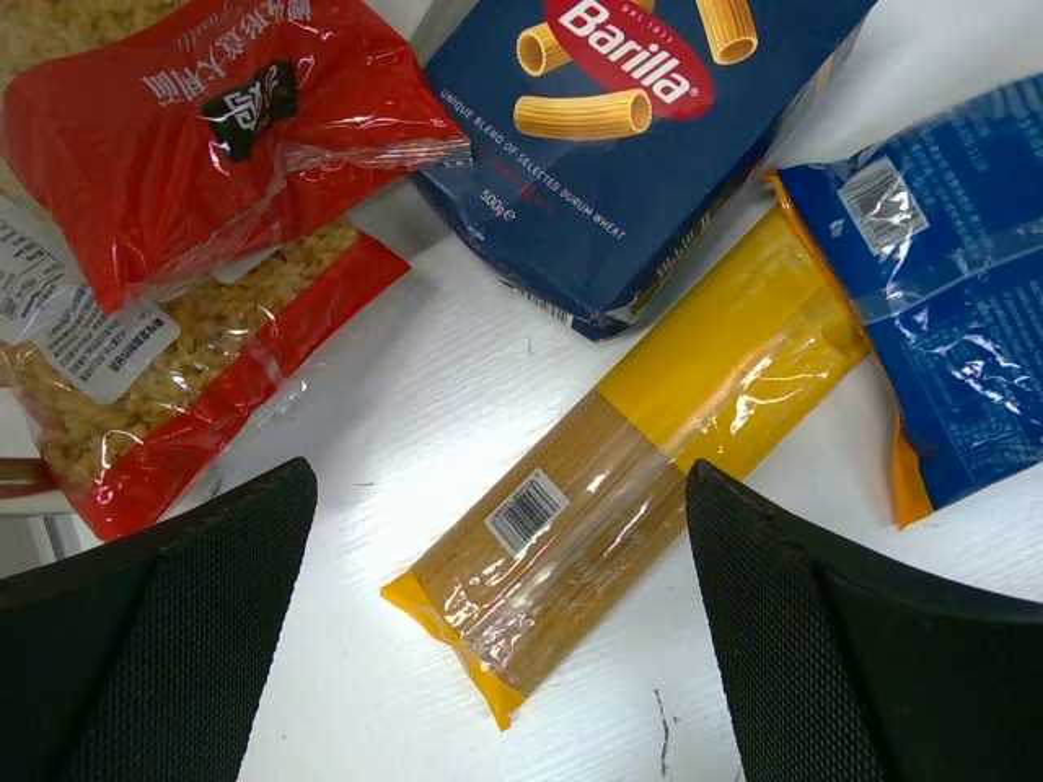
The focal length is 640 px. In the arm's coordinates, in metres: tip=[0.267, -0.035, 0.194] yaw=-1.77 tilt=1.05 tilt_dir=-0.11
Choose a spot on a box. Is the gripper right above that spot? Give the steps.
Box: pixel (616, 118)
Where the gripper would land: (566, 485)
Error right in the picture ≈ 0.029 m
Error up in the picture ≈ 0.157 m
Picture right, in the arm's axes = (cos(yaw), sin(yaw)) = (cos(-1.77), sin(-1.77)) = (-0.198, -0.980)
Picture up, in the arm's axes = (-sin(yaw), cos(yaw)) = (0.980, -0.198)
Move = error right × picture right + error up × picture up = 0.029 × (-0.198, -0.980) + 0.157 × (0.980, -0.198) = (0.148, -0.060) m
Goal = tip + move = (0.267, -0.035) + (0.148, -0.060) = (0.415, -0.095) m
Distance to move = √(0.148² + (-0.060)²) = 0.160 m
Lined up (within 0.02 m)? 0.160 ≥ 0.02, so no
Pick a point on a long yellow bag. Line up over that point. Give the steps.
Long yellow bag: pixel (758, 342)
Where the gripper would land: (566, 485)
Error right in the picture ≈ 0.090 m
Error up in the picture ≈ 0.065 m
Picture right, in the arm's axes = (cos(yaw), sin(yaw)) = (cos(-1.77), sin(-1.77)) = (-0.198, -0.980)
Picture up, in the arm's axes = (-sin(yaw), cos(yaw)) = (0.980, -0.198)
Move = error right × picture right + error up × picture up = 0.090 × (-0.198, -0.980) + 0.065 × (0.980, -0.198) = (0.046, -0.101) m
Goal = tip + move = (0.267, -0.035) + (0.046, -0.101) = (0.313, -0.136) m
Distance to move = √(0.046² + (-0.101)²) = 0.111 m
Lined up already (within 0.02 m)? 0.111 ≥ 0.02, so no
